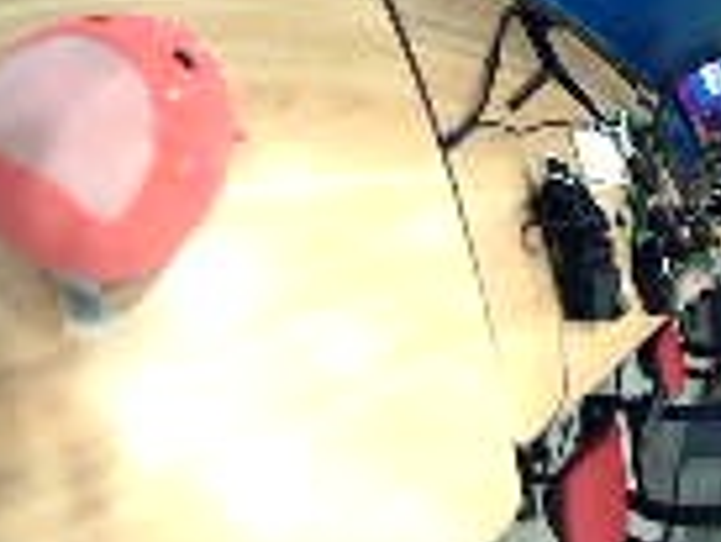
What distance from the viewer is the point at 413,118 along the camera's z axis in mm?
340

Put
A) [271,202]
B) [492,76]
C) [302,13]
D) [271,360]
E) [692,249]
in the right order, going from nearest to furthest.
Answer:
[271,360], [271,202], [302,13], [492,76], [692,249]

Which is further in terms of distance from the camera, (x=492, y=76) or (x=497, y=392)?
(x=492, y=76)

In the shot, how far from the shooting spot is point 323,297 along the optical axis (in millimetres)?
251

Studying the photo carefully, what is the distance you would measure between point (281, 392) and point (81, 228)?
144 millimetres

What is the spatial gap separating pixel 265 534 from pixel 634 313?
30.96 inches

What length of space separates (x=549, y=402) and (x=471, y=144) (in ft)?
1.089

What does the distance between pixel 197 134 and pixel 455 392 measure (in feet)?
0.840

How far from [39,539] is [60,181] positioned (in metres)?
0.170

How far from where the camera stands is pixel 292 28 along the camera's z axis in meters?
0.288

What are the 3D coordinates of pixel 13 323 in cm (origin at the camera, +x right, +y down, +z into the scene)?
(-16.7, 1.8, 14.9)

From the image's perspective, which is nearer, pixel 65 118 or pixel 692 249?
pixel 65 118

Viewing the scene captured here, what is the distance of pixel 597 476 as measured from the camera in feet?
2.984

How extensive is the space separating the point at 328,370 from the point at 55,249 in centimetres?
16.8

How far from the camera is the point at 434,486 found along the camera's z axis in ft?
0.883

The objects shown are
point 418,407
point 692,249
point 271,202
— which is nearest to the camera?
point 271,202

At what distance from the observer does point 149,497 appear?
0.540ft

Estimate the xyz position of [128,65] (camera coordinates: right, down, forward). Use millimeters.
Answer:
(-76, -73, 116)

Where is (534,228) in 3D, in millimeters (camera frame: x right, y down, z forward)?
(230, -61, 509)

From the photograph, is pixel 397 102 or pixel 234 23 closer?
pixel 234 23

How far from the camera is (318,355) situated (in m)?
0.240

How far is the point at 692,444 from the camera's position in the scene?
2.998 m

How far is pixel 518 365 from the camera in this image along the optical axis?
1.408 ft
